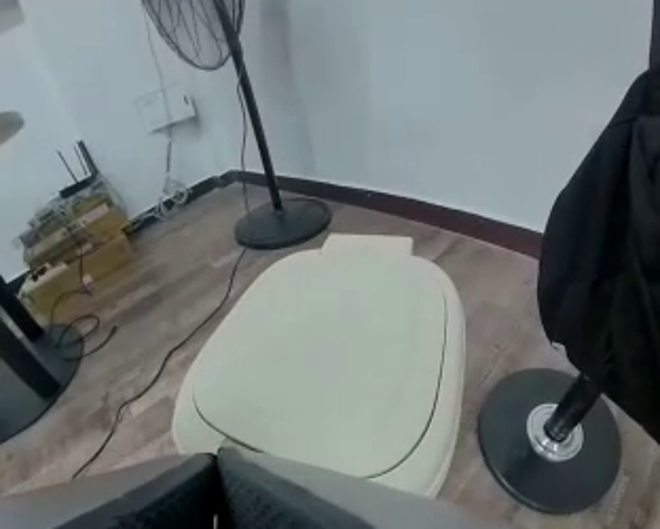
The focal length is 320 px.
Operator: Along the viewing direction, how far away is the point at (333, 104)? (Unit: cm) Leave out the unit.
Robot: 126.9
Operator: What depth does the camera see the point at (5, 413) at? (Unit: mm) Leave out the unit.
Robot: 613
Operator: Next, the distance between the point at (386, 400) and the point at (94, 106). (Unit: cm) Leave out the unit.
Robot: 195.1
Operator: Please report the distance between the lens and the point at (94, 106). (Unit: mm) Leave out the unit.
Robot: 1344
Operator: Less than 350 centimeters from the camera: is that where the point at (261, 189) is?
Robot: yes
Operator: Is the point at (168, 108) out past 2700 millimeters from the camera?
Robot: no
